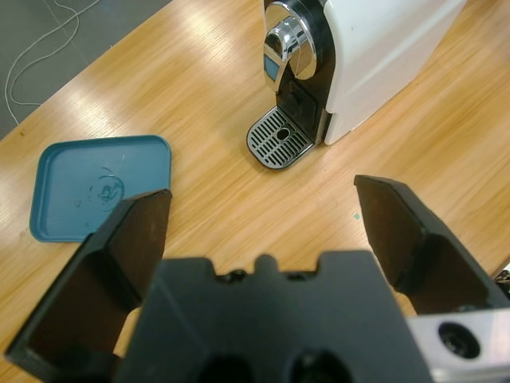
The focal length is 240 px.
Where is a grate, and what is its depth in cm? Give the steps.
Pixel: (275, 140)
Edges: (258, 121), (294, 161)
Span in pixels = sqrt((294 - 258)^2 + (161 - 121)^2) = 54 px
Actual span ≈ 8.2 cm
Distance = focal length * actual span / span in pixels = 240 * 8.2 / 54 = 36.4 cm
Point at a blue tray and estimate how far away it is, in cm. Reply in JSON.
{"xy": [84, 177], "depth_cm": 39.7}
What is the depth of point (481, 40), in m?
0.361
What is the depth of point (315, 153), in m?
0.361
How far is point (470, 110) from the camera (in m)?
0.344
